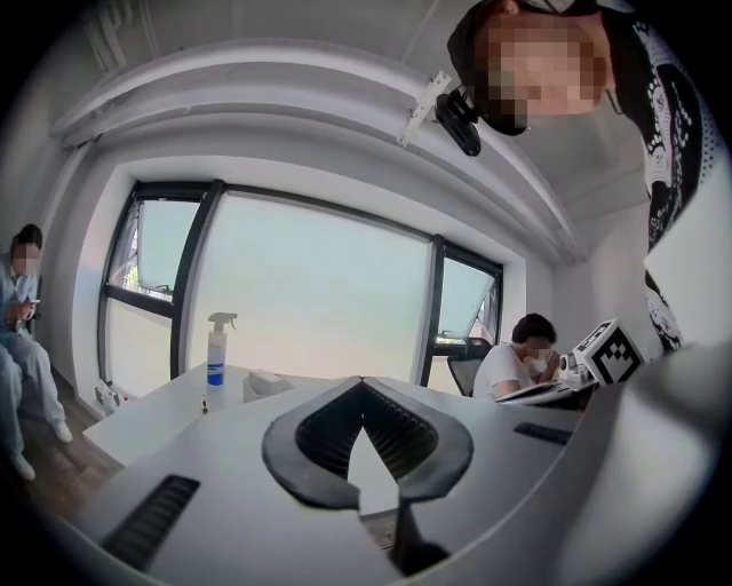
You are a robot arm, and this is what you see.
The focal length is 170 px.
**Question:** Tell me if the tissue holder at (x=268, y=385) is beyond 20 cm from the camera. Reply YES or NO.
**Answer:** YES

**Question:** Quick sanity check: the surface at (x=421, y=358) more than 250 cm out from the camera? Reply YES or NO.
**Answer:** NO

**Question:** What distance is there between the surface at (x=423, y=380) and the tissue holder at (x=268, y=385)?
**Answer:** The distance separating the surface at (x=423, y=380) and the tissue holder at (x=268, y=385) is roughly 108.4 cm.

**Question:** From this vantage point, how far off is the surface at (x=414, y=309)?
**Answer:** The range from the camera to the surface at (x=414, y=309) is 123.5 cm.

